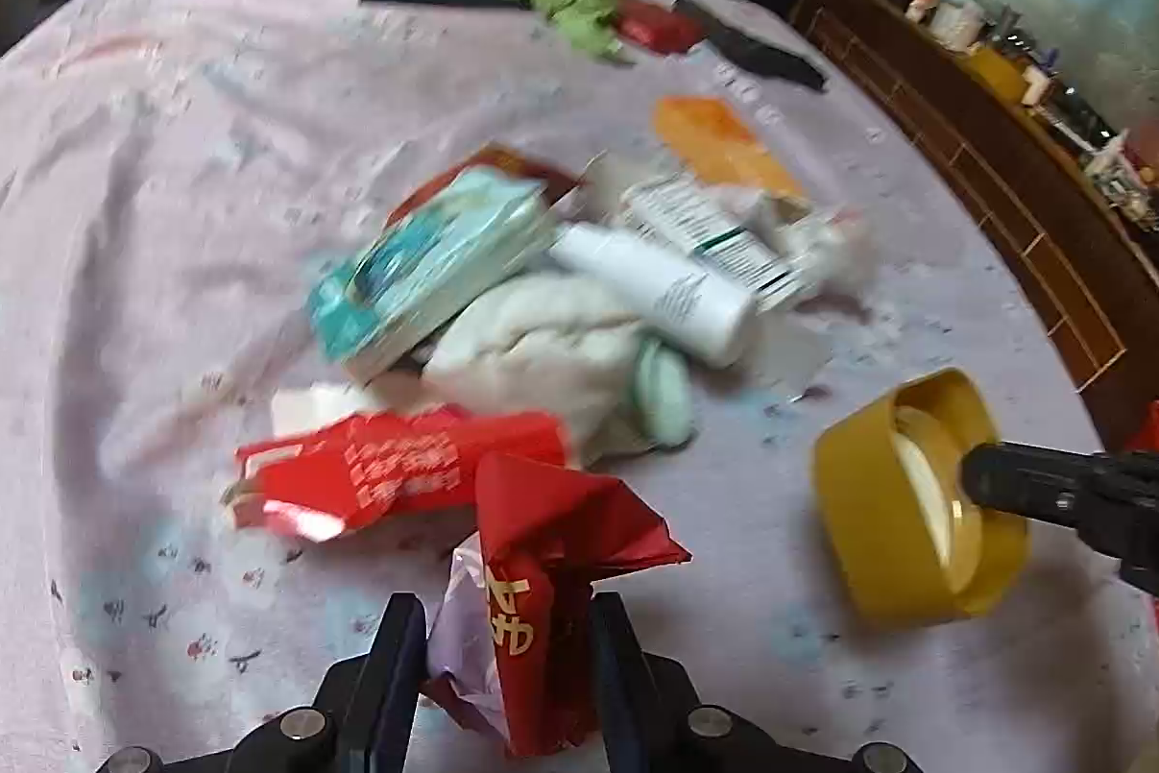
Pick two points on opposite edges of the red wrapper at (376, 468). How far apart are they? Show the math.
True size ≈ 7.4 cm
Edges: (232, 505), (558, 422)
Size in the image = √((558 - 232)² + (505 - 422)²) = 336 px
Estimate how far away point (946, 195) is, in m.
0.375
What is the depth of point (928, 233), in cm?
33.0
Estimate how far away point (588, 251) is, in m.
0.207
